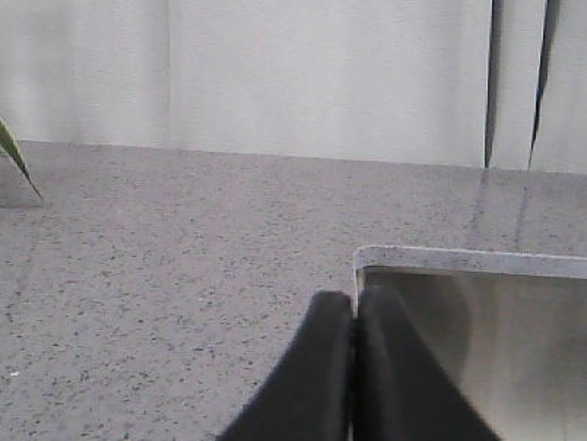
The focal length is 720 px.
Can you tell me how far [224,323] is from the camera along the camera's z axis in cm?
38.3

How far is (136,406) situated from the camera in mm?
320

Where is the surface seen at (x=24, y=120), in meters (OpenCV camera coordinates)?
(-0.240, -0.090, 0.650)

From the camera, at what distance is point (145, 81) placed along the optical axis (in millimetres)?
617

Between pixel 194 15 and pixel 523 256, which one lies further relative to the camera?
pixel 194 15

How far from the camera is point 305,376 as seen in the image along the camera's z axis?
0.07 metres

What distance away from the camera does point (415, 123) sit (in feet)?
2.02

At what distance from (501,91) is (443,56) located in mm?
60

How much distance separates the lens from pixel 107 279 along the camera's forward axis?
0.42 m

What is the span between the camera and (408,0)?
569 millimetres

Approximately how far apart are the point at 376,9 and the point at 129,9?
0.674 ft

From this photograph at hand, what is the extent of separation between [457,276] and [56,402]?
261mm

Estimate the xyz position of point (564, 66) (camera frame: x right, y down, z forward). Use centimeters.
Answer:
(22.8, -12.9, 59.3)

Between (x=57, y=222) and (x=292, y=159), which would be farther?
(x=292, y=159)

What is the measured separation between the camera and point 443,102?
0.60 metres

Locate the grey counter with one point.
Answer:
(88,292)

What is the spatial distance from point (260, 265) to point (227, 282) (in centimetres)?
2.9

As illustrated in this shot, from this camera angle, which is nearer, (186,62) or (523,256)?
(523,256)
